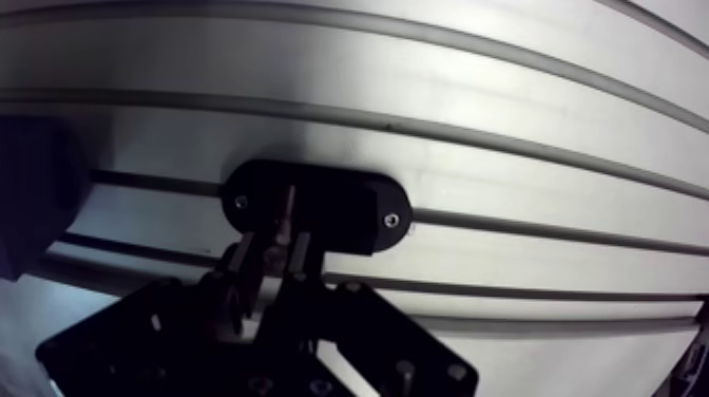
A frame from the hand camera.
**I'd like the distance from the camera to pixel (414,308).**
0.26 meters

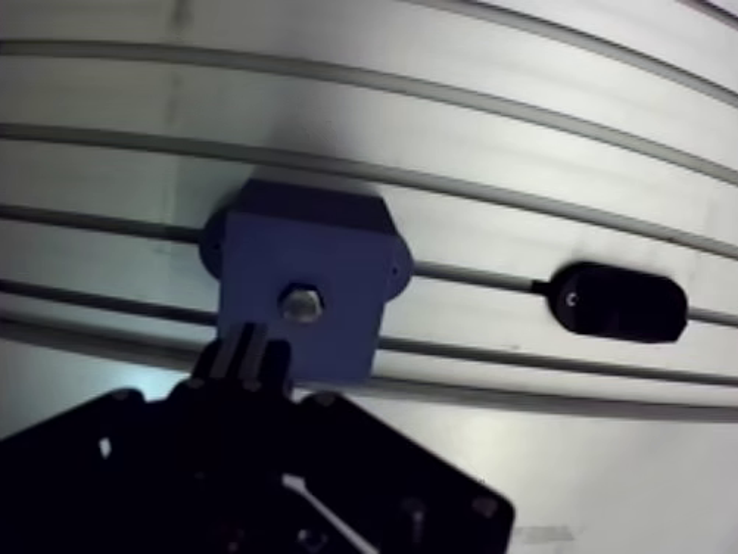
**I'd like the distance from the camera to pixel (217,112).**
0.28 meters

